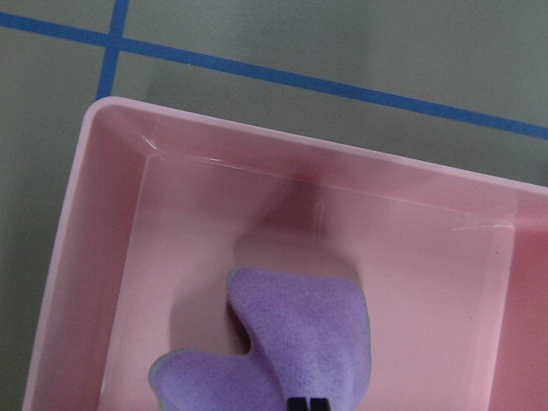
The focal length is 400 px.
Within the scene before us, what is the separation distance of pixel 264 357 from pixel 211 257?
0.319 ft

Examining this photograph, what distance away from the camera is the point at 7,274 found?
0.929ft

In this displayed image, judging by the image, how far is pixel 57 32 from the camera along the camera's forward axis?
0.952ft

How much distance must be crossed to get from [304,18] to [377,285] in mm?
218

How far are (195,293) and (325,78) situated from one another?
19.4 centimetres

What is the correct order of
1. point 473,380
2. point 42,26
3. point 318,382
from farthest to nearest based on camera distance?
point 473,380 → point 42,26 → point 318,382

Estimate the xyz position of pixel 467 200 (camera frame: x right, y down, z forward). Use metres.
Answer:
(0.135, -0.002, 0.279)

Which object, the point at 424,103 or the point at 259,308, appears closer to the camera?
the point at 259,308

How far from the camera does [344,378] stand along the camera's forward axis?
0.205 meters

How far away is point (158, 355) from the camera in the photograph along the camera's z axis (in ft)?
0.948

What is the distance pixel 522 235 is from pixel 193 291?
264mm

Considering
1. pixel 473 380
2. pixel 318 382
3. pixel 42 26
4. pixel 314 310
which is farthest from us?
pixel 473 380

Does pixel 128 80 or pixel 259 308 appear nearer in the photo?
pixel 259 308

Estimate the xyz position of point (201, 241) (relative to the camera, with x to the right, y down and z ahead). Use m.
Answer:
(-0.055, 0.027, 0.295)

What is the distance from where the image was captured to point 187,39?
0.988 feet

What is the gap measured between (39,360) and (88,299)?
1.94 inches

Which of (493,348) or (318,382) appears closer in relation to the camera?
(318,382)

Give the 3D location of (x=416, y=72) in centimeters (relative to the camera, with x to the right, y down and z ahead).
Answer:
(11.5, -10.7, 32.2)

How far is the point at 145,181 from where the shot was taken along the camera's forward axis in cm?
29.1

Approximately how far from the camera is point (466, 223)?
31.9 centimetres

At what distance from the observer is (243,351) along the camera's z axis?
0.296m

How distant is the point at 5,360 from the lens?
28.1 centimetres

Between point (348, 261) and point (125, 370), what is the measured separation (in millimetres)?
183
